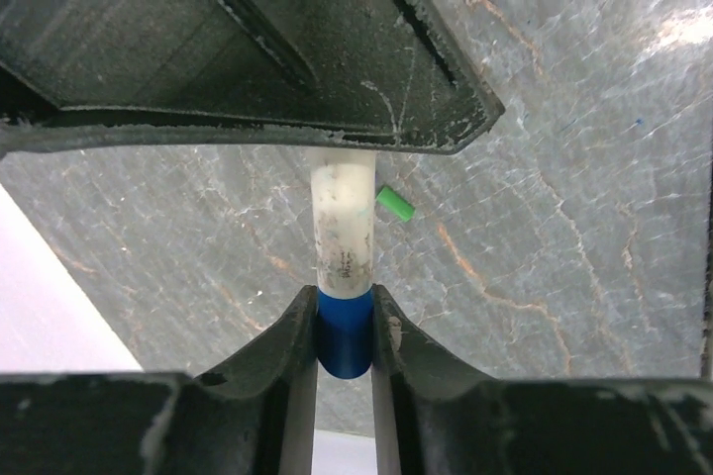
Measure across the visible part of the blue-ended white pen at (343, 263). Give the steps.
Actual size ≈ 1.4 cm
Edges: (317, 263), (372, 264)
Size in pixels = sqrt((372 - 317)^2 + (264 - 263)^2) = 55 px
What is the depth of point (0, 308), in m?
0.545
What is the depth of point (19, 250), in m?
0.569
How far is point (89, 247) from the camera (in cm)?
53.5
